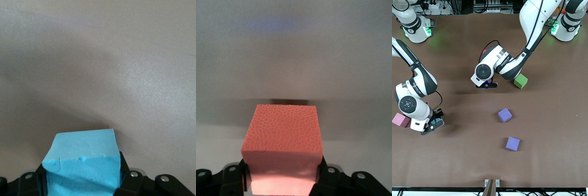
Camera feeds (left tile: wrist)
Given the surface at (17, 47) and the light blue block at (82, 167), return the one farther from the camera. The surface at (17, 47).
How far is the surface at (135, 78) from where the picture was taken? Roughly is fine. Around 17 centimeters.
Range to the surface at (12, 177)? Roughly is fine. Around 19 centimeters.
I'd like the distance from the camera to the surface at (20, 150). Roughly is fine. Around 19 centimeters.
Depth order question: does the surface at (136, 189) come after the surface at (60, 49) going away from the camera? True or false? False.
The surface at (134, 94) is how far from the camera? Roughly is fine. Around 18 centimeters.
